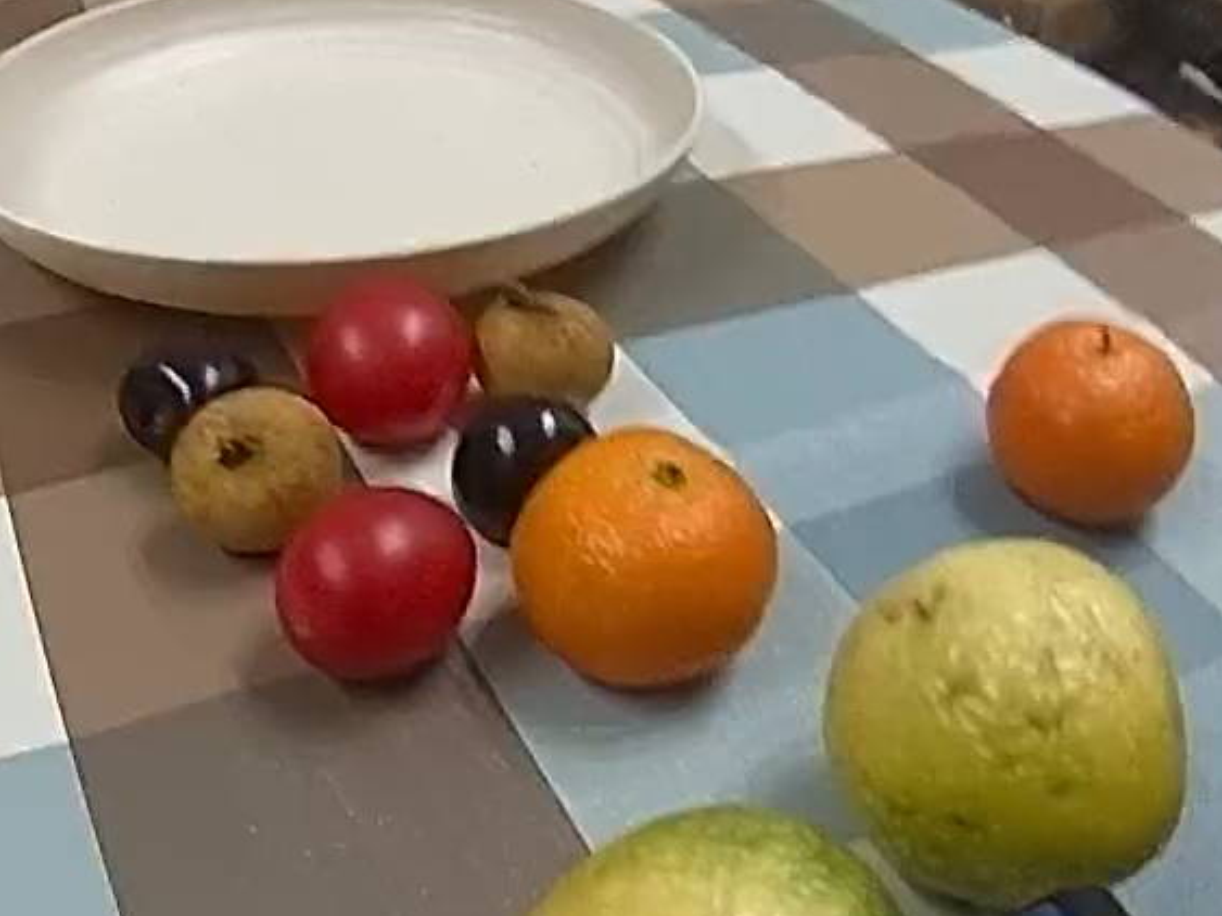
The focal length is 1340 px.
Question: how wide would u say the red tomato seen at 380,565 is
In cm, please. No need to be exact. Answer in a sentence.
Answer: The width across the red tomato seen at 380,565 works out to 4 cm.

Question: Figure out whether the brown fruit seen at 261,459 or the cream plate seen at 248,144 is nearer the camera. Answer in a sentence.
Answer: Comparing the cream plate seen at 248,144 and the brown fruit seen at 261,459, the smaller distance from the camera belongs to the brown fruit.

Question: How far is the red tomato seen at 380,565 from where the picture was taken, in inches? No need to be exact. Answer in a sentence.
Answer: From the viewpoint of this photo, the red tomato seen at 380,565 is 9 in away.

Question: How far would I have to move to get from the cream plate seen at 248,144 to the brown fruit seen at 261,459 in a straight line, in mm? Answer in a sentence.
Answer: Between the cream plate seen at 248,144 and the brown fruit seen at 261,459, the distance is 203 mm.

